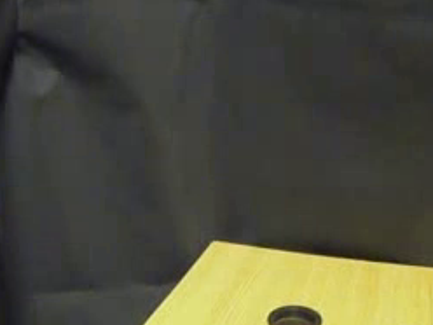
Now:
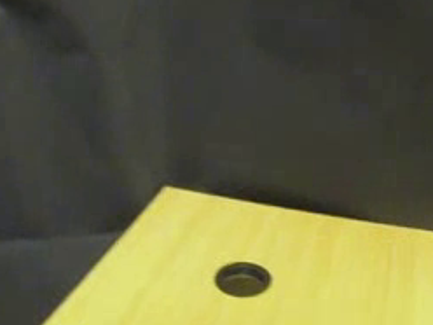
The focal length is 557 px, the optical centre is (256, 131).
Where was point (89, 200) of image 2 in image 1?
[143, 252]
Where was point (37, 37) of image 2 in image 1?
[91, 97]
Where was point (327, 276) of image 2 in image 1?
[373, 315]
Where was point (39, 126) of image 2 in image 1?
[92, 182]
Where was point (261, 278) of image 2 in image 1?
[310, 319]
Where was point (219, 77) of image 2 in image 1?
[264, 133]
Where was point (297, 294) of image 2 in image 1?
out of view
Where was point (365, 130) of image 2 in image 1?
[404, 177]
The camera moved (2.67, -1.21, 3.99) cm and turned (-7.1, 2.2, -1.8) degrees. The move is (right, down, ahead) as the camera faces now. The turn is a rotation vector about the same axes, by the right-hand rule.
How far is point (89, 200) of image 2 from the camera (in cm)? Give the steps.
Match in image 1: (143, 252)
Lens distortion: too large to triangulate
Depth ≈ 67.9 cm
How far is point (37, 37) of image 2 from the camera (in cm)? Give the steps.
Match in image 1: (91, 97)
Lens distortion: too large to triangulate
Depth ≈ 58.7 cm
